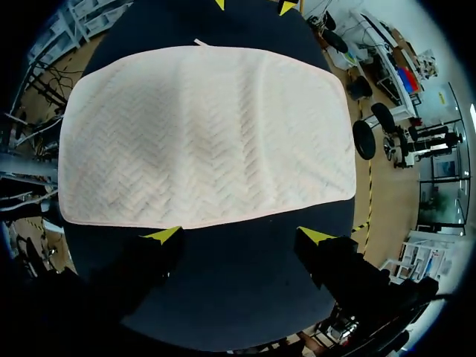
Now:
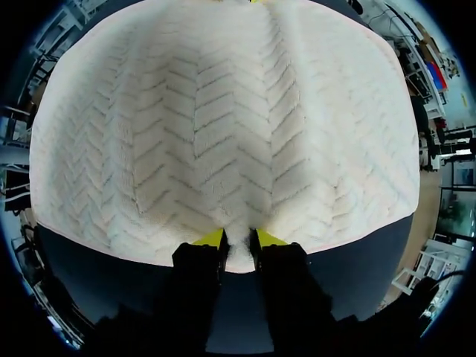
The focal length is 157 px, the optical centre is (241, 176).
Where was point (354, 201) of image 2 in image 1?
[290, 189]
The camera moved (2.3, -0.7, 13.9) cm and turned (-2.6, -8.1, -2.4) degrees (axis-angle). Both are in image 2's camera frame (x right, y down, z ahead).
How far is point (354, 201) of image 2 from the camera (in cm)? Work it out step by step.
Same point in image 1: (290, 189)
Lens distortion: too large to triangulate
Depth ≈ 10.8 cm
